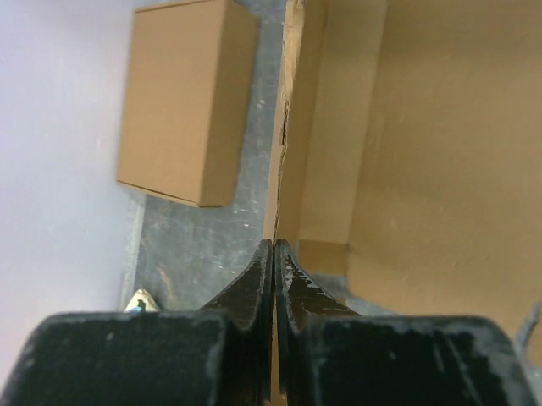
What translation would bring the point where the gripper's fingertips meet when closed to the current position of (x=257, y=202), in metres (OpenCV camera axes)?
(-0.024, -0.019, 0.299)

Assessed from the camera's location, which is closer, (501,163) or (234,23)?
(501,163)

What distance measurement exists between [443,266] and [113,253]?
50.3 centimetres

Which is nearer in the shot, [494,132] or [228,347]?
[228,347]

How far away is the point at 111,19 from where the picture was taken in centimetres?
47.1

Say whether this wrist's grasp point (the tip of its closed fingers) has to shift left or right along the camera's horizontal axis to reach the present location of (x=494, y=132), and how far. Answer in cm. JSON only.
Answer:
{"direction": "right", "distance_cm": 19.8}

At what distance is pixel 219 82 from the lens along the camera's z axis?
0.405 meters

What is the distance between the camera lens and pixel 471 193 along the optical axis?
30.4 centimetres

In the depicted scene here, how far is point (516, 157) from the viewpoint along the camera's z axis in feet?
0.940

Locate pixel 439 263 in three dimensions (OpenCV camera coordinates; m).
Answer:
(0.160, 0.060, 0.324)

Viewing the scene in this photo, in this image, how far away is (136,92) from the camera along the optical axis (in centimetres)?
47.7

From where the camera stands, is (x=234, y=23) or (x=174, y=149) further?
(x=174, y=149)

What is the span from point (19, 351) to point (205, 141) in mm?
422

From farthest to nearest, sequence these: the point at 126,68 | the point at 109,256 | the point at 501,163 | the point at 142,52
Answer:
the point at 109,256 > the point at 126,68 > the point at 142,52 > the point at 501,163

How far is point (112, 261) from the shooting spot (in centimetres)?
56.3

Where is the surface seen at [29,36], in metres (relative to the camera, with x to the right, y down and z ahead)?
(-0.303, -0.203, 0.401)

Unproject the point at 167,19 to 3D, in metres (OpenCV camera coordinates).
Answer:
(-0.147, -0.247, 0.440)

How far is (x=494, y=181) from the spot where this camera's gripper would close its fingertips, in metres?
0.250

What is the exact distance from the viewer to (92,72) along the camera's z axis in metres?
0.465

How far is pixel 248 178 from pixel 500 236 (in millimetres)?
296

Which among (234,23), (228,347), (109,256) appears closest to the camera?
(228,347)

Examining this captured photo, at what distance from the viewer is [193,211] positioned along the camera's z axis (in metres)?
0.512

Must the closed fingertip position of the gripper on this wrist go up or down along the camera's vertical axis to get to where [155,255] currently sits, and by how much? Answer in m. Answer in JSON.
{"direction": "down", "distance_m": 0.071}

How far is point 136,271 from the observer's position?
23.36 inches

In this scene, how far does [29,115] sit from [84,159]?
0.087m

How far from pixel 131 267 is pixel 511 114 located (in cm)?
59.1

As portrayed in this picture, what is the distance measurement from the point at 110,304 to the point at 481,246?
22.83 inches
